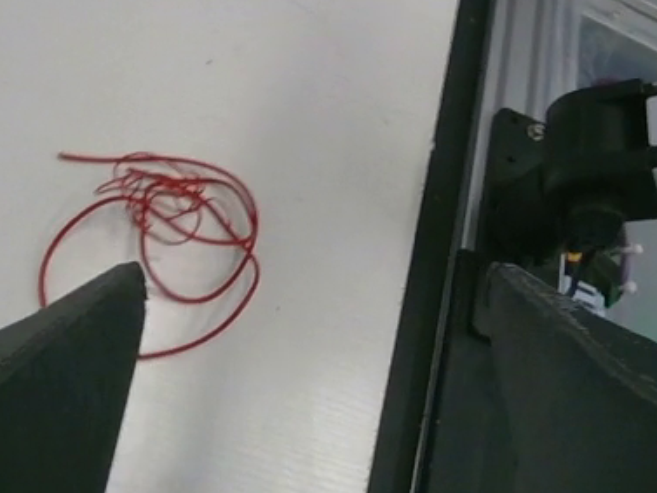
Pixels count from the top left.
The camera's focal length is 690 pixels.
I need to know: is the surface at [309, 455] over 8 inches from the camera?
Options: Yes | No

Yes

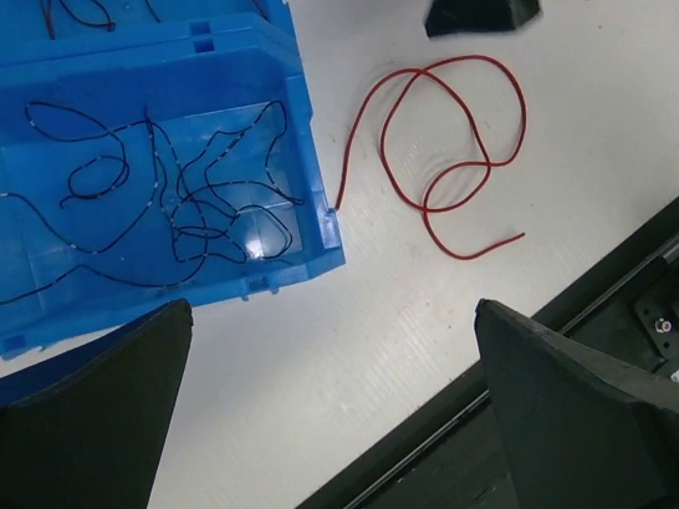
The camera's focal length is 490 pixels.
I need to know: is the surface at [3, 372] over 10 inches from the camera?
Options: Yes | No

Yes

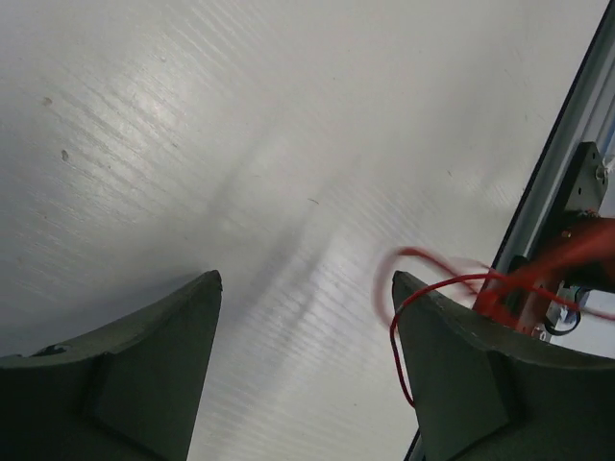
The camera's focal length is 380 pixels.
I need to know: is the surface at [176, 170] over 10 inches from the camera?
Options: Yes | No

No

